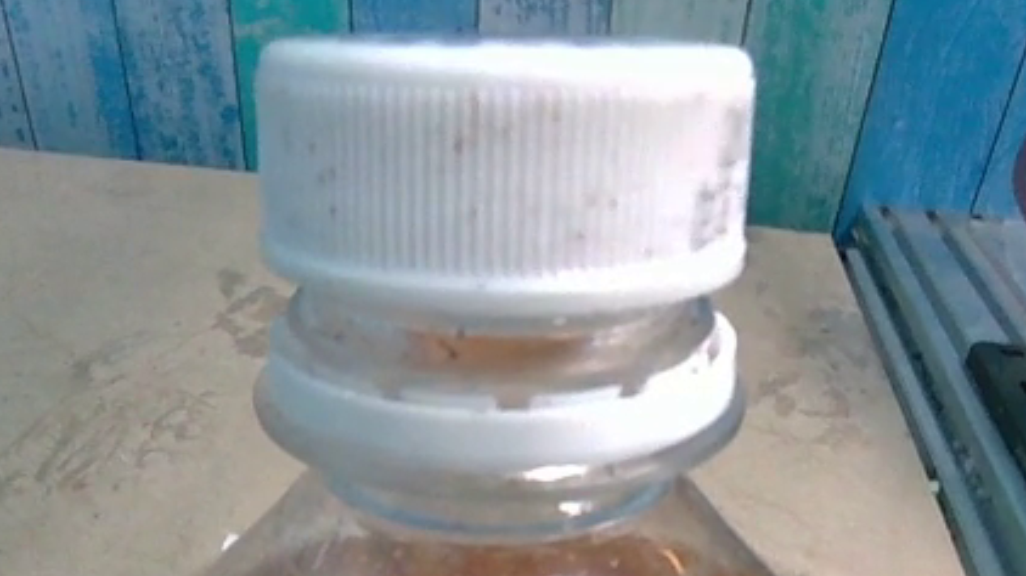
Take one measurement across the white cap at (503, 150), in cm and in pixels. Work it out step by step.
True size: about 1.3 cm
Opposite edges: (502, 317), (505, 42)
Size in pixels = sqrt((505 - 502)^2 + (317 - 42)^2) = 275 px
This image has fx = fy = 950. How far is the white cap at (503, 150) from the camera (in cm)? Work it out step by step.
Depth = focal length * true size / size in pixels = 950 * 1.3 / 275 = 4.5 cm
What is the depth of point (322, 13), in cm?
60.2
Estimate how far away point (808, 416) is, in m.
0.389
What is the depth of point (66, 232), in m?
0.505
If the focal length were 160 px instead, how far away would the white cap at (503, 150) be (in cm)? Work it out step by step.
Depth = focal length * true size / size in pixels = 160 * 1.3 / 275 = 0.8 cm
